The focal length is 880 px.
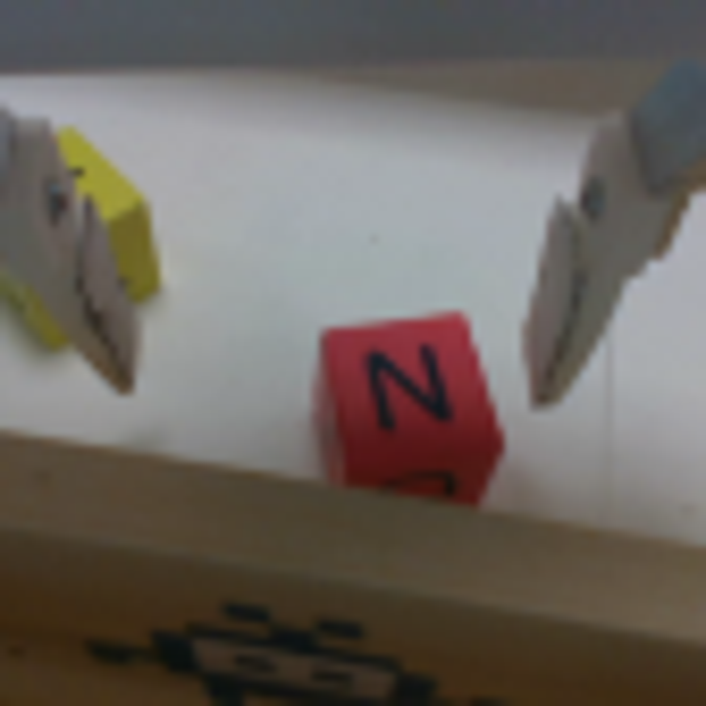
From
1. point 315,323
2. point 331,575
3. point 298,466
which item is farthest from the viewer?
point 315,323

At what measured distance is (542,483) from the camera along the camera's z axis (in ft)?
0.718

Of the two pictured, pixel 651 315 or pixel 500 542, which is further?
pixel 651 315

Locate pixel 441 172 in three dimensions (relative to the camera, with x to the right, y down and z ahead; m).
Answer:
(0.025, -0.057, 0.275)

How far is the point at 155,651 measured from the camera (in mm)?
187

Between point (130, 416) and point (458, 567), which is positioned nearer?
point (458, 567)

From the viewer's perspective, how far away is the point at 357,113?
288 mm

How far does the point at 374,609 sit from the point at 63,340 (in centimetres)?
12.7

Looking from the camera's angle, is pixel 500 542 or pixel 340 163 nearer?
pixel 500 542

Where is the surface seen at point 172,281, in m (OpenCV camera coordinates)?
(-0.053, -0.020, 0.248)

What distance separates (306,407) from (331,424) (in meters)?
0.036

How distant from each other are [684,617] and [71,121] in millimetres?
231

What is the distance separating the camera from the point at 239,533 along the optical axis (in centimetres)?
13.7

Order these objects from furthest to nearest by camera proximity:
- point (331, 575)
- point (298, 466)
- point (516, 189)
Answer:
point (516, 189)
point (298, 466)
point (331, 575)

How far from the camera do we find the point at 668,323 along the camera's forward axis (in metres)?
0.248

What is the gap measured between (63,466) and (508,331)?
13.7cm

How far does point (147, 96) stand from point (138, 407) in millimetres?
116

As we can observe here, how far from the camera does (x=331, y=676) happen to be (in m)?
0.182

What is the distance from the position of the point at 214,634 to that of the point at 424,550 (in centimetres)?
5.5

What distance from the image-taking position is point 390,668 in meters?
0.170

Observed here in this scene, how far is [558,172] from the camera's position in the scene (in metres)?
0.277

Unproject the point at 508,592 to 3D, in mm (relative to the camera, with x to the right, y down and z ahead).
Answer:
(22, 36, 134)

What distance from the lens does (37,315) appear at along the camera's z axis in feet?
0.719
